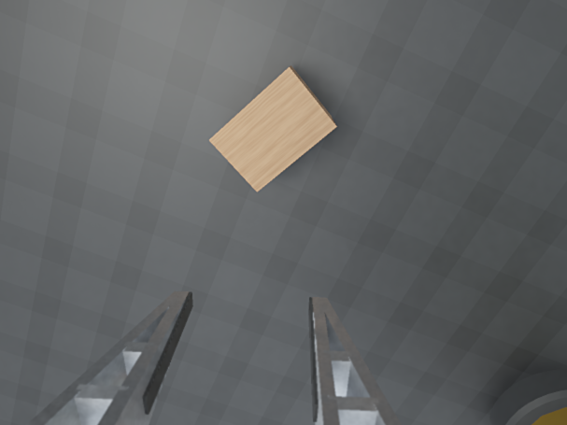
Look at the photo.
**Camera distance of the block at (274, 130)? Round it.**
around 18 centimetres

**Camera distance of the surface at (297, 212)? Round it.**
around 23 centimetres

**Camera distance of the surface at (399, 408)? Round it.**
around 29 centimetres

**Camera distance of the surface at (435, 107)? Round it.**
around 20 centimetres

